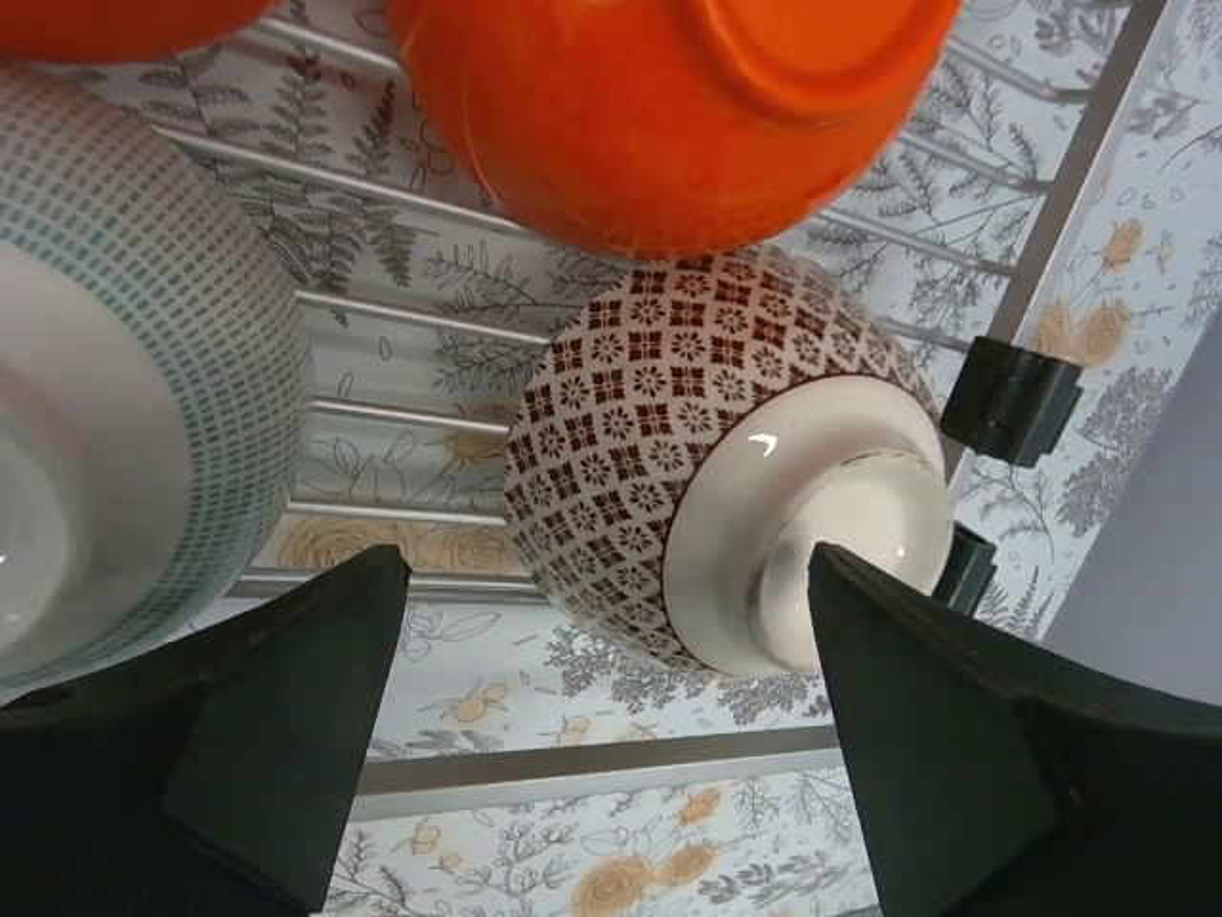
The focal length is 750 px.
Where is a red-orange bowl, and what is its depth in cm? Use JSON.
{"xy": [669, 115], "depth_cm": 11.4}
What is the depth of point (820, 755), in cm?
19.9
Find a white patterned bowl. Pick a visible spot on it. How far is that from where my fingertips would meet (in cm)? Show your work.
Where the fingertips would meet: pixel (604, 563), depth ≈ 14.9 cm
White patterned bowl: pixel (705, 459), depth ≈ 13.0 cm
Ahead = object depth - fingertip depth = 13.0 - 14.9 = -1.9 cm
Right of the fingertips ≈ 1.8 cm
Down from the fingertips ≈ -2.0 cm
Total distance = √(ahead² + right² + down²) = √((-1.9)² + 1.8² + (-2.0)²) = 3.3 cm
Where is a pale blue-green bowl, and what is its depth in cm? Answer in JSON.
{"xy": [132, 381], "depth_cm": 10.4}
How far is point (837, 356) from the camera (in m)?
0.137
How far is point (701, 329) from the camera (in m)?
0.138
